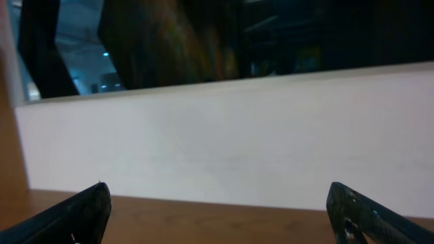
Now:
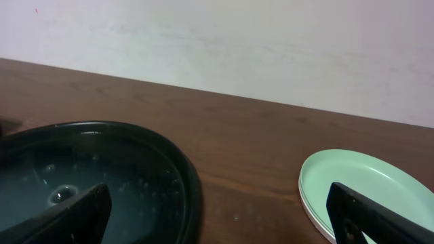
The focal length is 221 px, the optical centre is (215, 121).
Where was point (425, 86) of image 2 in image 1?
out of view
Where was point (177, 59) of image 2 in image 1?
[202, 178]
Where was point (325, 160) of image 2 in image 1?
out of view
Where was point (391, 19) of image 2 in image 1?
[379, 126]
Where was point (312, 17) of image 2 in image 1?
[310, 132]
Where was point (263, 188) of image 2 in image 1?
out of view
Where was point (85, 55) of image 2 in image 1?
[123, 183]
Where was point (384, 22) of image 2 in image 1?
[375, 128]
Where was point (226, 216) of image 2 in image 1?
out of view
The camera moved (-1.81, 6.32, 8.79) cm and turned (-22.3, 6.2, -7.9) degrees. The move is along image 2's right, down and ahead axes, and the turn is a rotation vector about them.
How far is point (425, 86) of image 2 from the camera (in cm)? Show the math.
Same point in image 1: out of view, so can't triangulate
Depth by eye ≈ 49.6 cm
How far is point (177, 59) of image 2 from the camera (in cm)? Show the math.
Same point in image 1: (202, 178)
Lens distortion: small
With the camera's turn undone = (202, 178) rotated by (22.3, -6.2, 7.9) degrees = (176, 87)
Disparity in y = 87 - 59 = 28 px
Pixels from centre = 87 - 121 = -34 px
Depth = (focal length × move down - pixels from centre × move ahead) / disparity = (221 × 6.32 - (-34) × 8.79) / 28 = (1396.72 - (-298.86)) / 28 = 1695.58 / 28 = 60.6 cm
